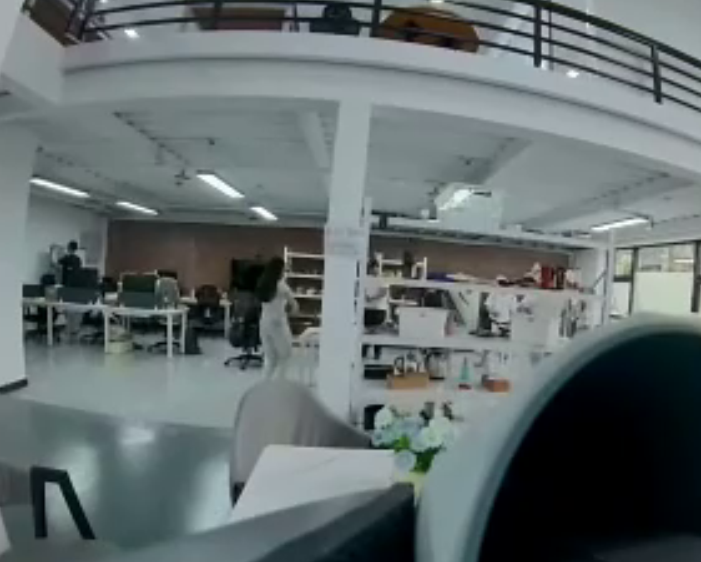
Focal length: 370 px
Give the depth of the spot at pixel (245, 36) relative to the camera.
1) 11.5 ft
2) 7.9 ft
2
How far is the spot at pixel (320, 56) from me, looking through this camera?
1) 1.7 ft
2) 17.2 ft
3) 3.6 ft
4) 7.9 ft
4
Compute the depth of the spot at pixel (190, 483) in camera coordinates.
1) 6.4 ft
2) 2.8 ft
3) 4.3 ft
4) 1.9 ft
1
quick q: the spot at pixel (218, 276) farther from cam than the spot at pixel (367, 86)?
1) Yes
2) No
1
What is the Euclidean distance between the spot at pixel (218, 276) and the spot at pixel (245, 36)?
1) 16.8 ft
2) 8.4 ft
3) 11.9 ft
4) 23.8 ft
1
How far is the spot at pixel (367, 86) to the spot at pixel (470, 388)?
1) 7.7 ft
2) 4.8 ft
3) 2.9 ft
1
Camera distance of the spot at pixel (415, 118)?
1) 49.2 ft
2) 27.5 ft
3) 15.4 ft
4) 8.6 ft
4
